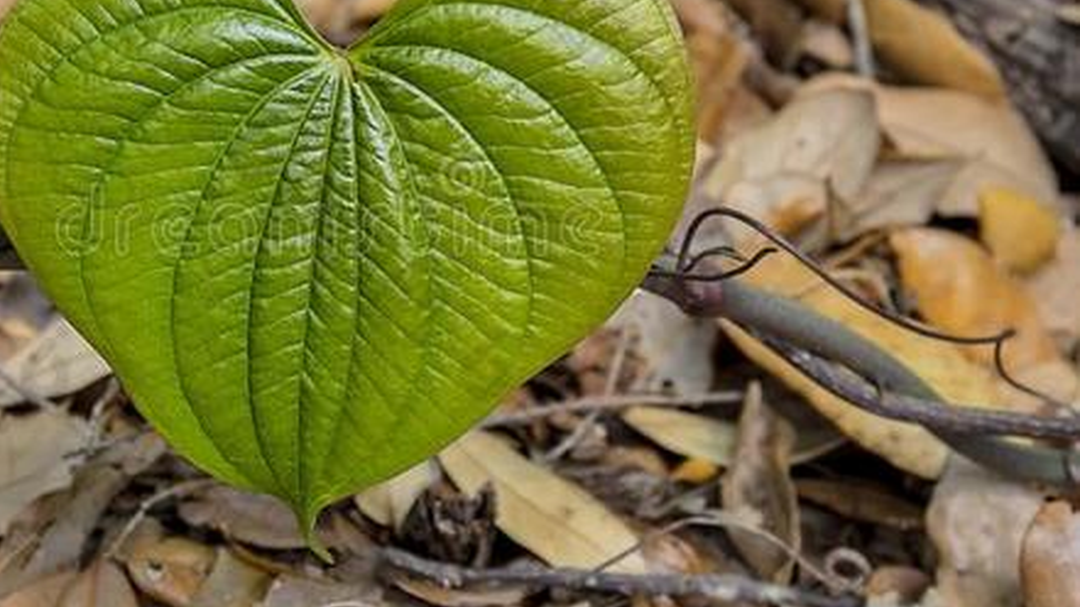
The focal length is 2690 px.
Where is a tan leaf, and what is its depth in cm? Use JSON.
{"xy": [542, 507], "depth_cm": 57.0}
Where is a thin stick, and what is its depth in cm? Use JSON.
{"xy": [628, 583], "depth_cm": 54.9}
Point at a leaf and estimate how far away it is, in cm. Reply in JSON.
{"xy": [331, 172], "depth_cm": 46.0}
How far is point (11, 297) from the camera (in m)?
0.616
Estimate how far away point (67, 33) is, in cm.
45.7
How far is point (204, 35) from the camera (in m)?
0.460
